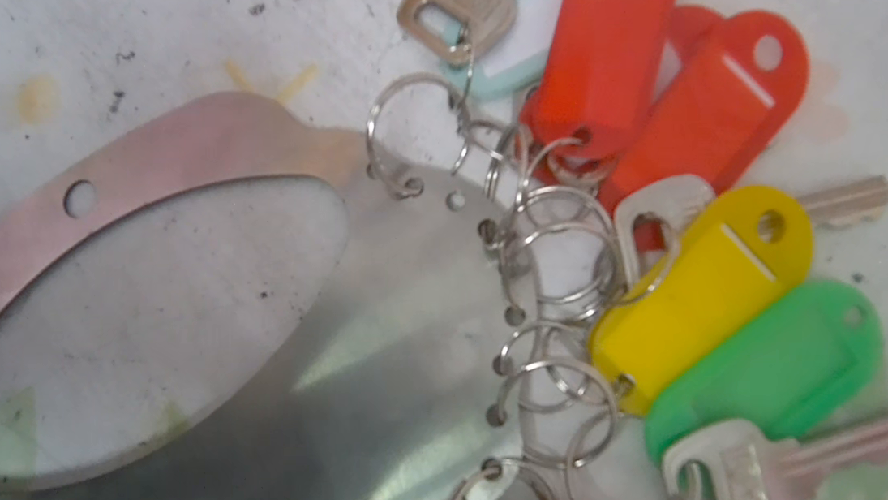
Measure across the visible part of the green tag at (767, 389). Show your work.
True size ~ 2.2 cm
Opposite edges: (728, 339), (803, 435)
Size in pixels = sqrt((803 - 728)**2 + (435 - 339)**2) = 122 px
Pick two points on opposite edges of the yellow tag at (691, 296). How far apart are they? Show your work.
True size ~ 4.8 cm
Opposite edges: (602, 372), (801, 205)
Size in pixels = sqrt((801 - 602)**2 + (372 - 205)**2) = 260 px
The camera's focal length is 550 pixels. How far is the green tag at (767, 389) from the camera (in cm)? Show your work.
Depth = focal length * true size / size in pixels = 550 * 2.2 / 122 = 9.9 cm
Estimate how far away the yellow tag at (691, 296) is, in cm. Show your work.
Depth = focal length * true size / size in pixels = 550 * 4.8 / 260 = 10.2 cm
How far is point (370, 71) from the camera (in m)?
0.127
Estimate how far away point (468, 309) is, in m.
0.116
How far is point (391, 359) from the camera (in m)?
0.116
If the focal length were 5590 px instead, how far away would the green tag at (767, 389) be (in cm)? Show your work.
Depth = focal length * true size / size in pixels = 5590 * 2.2 / 122 = 100.8 cm
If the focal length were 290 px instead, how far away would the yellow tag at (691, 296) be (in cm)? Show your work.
Depth = focal length * true size / size in pixels = 290 * 4.8 / 260 = 5.4 cm
